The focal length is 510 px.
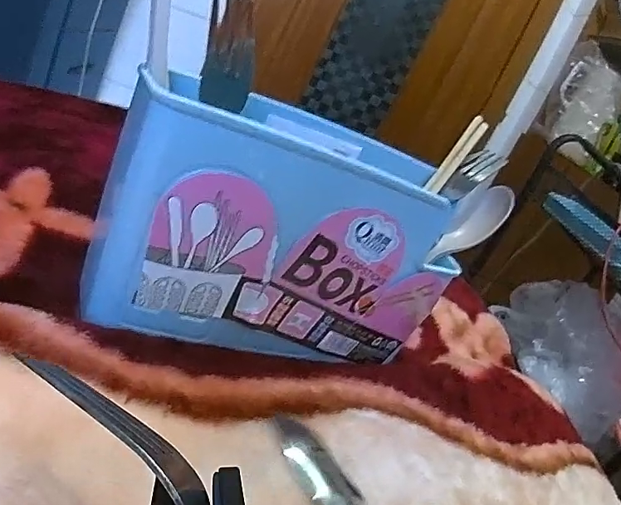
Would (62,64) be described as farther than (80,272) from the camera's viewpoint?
Yes

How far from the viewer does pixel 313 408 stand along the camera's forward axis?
0.228 meters

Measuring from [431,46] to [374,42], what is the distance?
167 mm

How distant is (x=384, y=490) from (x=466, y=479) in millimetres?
63

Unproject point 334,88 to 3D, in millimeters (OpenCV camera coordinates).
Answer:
(83, -476, 1444)

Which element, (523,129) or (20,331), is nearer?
(20,331)

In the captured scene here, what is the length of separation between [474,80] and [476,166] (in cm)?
129.3

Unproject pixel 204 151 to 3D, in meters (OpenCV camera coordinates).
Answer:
(-0.038, -0.038, 0.185)

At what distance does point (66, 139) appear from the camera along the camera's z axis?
0.349 metres

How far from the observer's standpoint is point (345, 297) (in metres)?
0.249

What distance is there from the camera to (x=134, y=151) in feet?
0.611

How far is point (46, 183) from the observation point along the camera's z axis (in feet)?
0.926

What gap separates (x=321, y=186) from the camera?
0.208 meters

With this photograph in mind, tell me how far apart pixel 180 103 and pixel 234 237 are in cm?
6.0

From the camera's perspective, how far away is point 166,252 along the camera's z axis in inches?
7.95

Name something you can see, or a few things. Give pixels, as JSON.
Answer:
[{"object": "fork", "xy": [122, 424]}]

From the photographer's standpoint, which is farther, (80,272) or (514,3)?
(514,3)

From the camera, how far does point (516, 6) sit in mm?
1333
